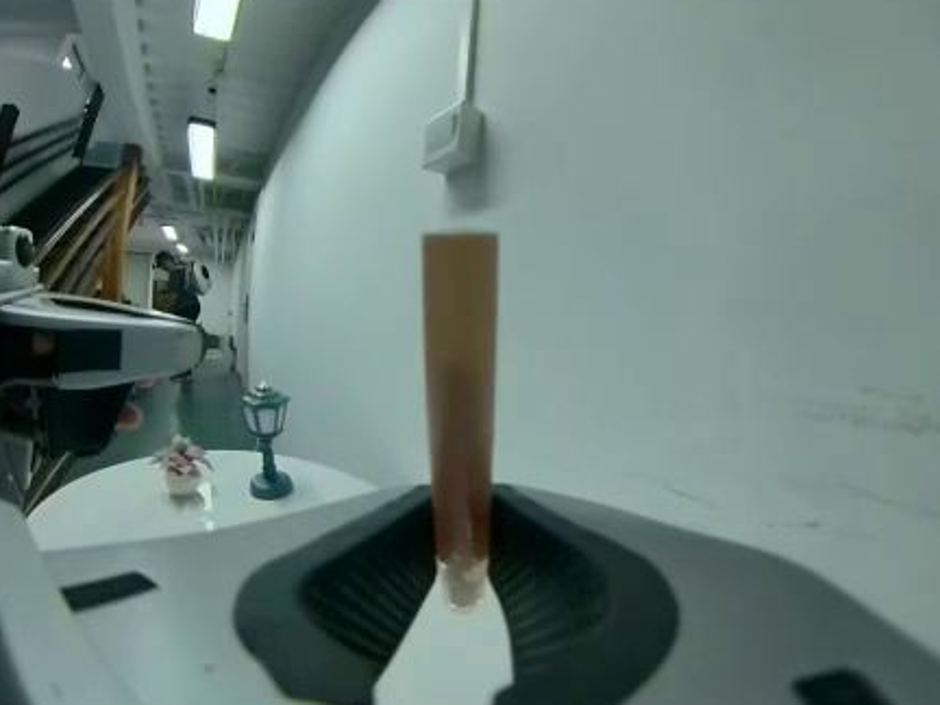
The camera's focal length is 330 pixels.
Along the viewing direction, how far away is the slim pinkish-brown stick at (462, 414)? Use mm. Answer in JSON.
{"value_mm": 77}
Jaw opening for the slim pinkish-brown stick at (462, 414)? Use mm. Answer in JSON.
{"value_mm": 16}
